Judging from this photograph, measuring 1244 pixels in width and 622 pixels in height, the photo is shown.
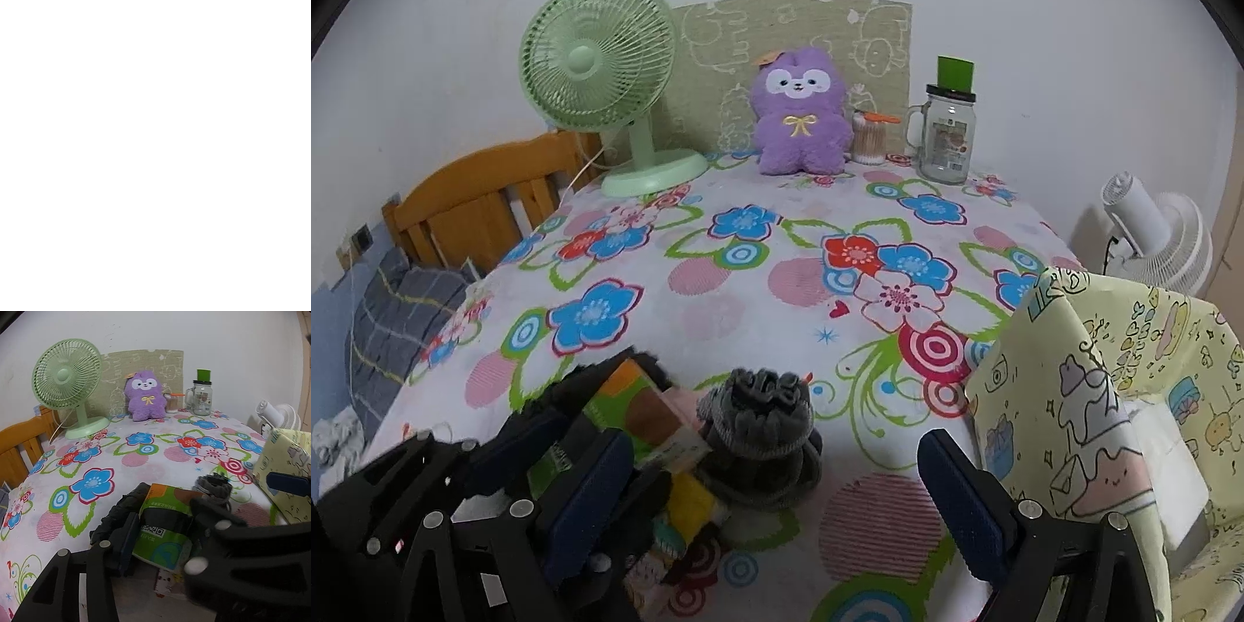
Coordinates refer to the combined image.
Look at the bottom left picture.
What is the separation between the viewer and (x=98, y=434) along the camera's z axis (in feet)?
1.41

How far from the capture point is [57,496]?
21.6 cm

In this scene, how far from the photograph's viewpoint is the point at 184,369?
543 millimetres

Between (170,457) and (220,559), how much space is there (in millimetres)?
250

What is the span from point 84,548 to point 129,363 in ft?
2.04

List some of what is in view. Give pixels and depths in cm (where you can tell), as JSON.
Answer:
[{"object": "wooden chair", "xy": [5, 454]}, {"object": "flowered table", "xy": [140, 459], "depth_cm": 28.7}, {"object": "cartoon-printed pack", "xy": [167, 583], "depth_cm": 8.9}, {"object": "green tissue pack", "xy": [162, 526], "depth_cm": 10.3}, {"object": "purple plush", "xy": [146, 394], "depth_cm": 46.7}]

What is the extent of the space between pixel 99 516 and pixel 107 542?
0.12 m

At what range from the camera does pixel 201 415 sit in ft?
1.73

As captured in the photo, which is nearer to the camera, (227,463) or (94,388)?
(227,463)

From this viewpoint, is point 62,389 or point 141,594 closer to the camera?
point 141,594

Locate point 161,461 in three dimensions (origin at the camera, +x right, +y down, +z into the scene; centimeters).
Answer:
(1.1, -1.0, 27.8)

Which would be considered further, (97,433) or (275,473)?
(97,433)

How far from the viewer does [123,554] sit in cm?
7.1

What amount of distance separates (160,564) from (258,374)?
992 millimetres

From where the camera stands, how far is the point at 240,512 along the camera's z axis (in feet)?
0.55

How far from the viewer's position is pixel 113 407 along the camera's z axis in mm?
578

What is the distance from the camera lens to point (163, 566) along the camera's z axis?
87mm

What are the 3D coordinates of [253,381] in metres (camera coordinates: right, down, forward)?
(0.547, -0.510, 0.604)
